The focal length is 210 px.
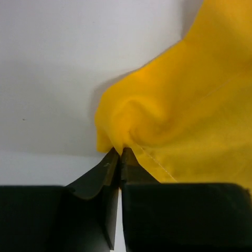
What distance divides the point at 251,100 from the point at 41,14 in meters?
0.149

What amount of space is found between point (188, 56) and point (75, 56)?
75 millimetres

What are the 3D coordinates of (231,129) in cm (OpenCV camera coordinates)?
(7.7, 0.2, 14.7)

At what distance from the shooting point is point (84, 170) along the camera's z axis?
0.157 metres

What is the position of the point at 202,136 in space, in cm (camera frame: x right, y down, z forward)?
(5.5, 0.7, 14.8)

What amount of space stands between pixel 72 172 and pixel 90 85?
68 millimetres

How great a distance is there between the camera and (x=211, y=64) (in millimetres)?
138

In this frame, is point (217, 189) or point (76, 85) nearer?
point (217, 189)

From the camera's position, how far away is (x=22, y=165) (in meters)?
0.157

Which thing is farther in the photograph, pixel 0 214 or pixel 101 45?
pixel 101 45

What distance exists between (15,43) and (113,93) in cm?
7.0

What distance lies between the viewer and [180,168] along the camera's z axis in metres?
0.158

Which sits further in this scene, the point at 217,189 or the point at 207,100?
the point at 207,100

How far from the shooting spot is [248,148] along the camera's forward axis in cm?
15.4

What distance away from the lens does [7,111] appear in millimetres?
145

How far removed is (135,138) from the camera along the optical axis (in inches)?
5.96

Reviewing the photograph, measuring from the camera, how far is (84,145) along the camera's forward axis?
0.152 metres
